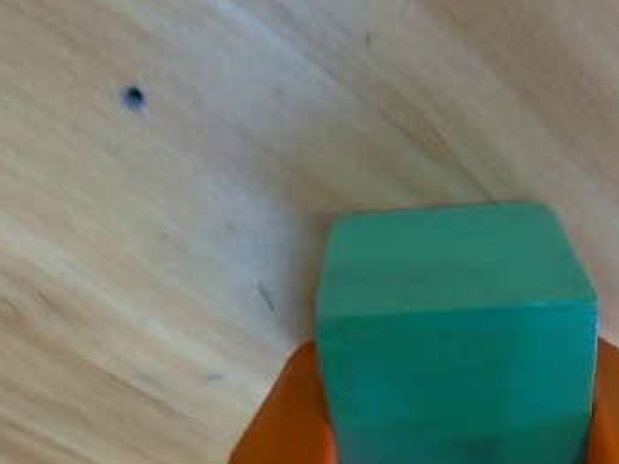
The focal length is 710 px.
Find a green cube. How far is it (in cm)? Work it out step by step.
Position in the image: (455, 356)
Endpoints: (321, 369), (595, 354)
Size in the image = √((595 − 321)² + (369 − 354)²) = 274 px
Physical size ≈ 3.9 cm
Distance from the camera = focal length × physical size ÷ size in the image = 710 × 3.9 ÷ 274 = 10.1 cm
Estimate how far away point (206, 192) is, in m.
0.133
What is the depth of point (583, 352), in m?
0.101
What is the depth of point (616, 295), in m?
0.146
